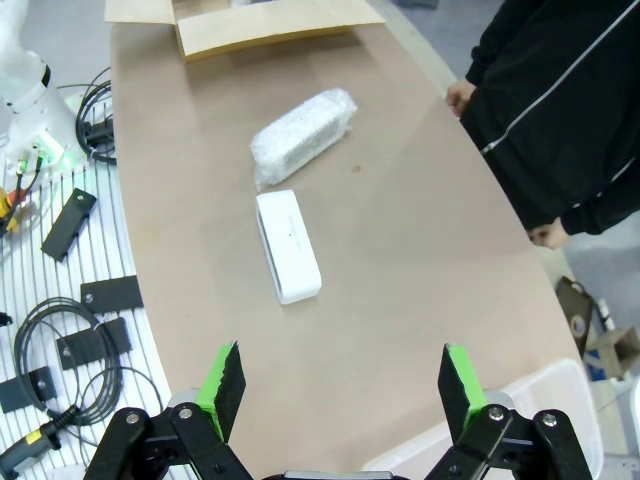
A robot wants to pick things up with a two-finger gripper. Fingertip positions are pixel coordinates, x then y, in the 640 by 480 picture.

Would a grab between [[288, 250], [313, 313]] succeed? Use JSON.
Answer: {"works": false, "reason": "finger_hits_object"}

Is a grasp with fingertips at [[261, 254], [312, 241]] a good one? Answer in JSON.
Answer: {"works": true}

